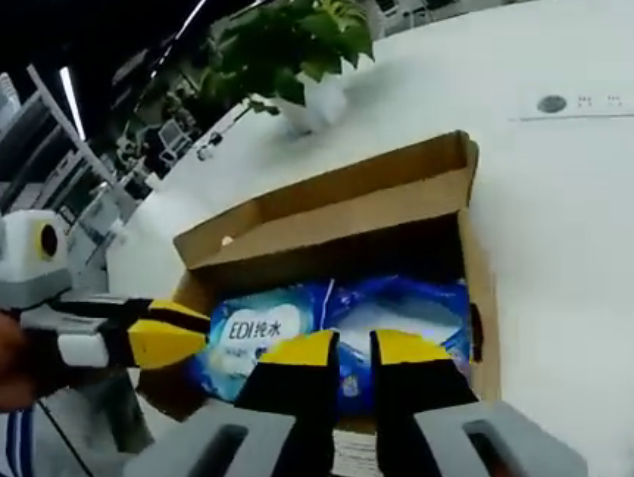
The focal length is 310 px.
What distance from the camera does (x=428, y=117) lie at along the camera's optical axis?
413mm

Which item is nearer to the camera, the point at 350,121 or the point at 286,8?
the point at 286,8

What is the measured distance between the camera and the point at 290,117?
24.29 inches

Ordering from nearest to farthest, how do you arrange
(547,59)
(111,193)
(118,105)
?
1. (547,59)
2. (111,193)
3. (118,105)

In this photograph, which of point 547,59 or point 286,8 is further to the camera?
point 286,8

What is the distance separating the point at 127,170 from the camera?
4.984m

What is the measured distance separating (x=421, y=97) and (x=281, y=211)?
0.302 meters

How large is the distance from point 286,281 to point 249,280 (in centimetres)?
4.3

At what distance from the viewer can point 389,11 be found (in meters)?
3.516

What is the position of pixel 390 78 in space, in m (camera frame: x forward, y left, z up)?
(0.596, -0.156, 0.346)

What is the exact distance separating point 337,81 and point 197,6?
5796 millimetres

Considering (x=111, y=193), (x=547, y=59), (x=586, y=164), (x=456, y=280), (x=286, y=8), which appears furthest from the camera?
(x=111, y=193)

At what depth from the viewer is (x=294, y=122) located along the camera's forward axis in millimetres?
628

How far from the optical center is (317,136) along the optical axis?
1.980 feet

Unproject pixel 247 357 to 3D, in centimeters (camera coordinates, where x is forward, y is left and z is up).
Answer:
(26.2, 6.4, -10.8)

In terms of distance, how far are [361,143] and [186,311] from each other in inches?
14.85

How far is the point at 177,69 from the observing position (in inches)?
192.85

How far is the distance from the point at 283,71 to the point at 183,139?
17.399ft

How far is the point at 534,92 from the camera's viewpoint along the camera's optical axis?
302mm

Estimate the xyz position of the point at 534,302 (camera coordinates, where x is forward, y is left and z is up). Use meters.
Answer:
(0.180, -0.153, -0.052)

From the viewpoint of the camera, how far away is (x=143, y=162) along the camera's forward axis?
15.574 ft

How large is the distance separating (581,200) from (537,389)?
0.536 ft
